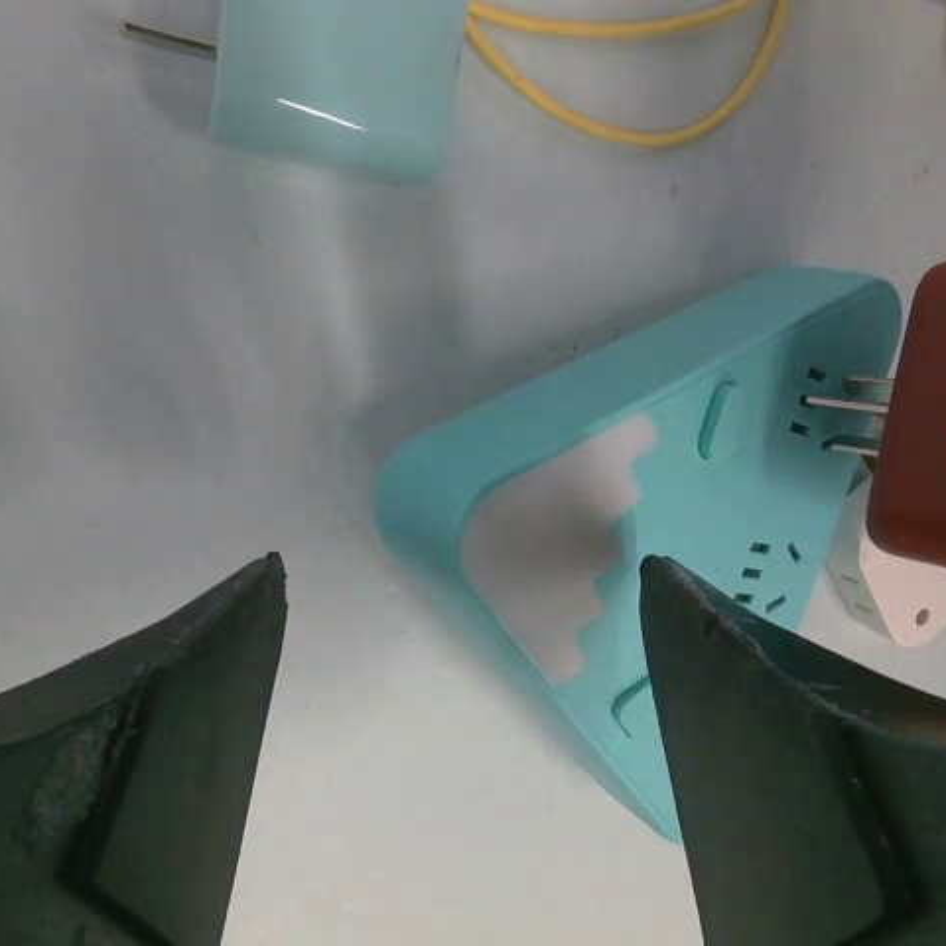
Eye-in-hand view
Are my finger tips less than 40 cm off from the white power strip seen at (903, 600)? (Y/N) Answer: Y
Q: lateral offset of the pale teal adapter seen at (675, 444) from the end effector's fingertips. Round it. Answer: right: 4 cm
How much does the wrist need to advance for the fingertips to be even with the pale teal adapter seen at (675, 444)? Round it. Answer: roughly 2 cm
